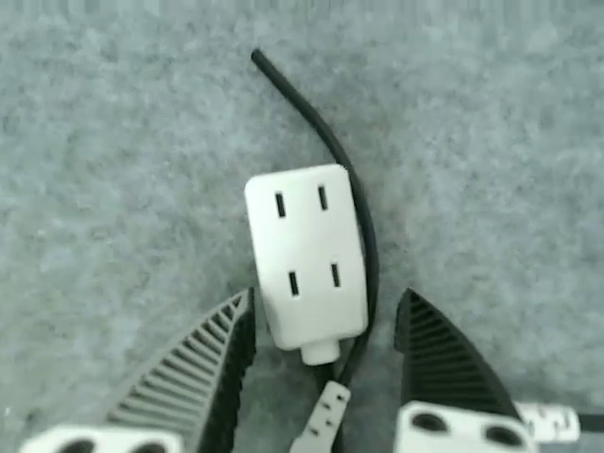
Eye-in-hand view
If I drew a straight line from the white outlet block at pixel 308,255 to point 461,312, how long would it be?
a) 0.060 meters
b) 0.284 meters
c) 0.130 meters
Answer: a
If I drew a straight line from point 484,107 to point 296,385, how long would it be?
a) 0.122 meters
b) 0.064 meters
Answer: a
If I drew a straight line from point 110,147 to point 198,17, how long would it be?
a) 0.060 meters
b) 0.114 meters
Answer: a
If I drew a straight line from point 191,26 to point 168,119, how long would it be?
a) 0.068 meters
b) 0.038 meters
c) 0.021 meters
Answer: b
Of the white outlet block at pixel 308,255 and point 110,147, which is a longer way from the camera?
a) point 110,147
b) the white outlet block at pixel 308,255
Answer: a
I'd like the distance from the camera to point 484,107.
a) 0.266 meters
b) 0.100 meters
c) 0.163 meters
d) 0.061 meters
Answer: c
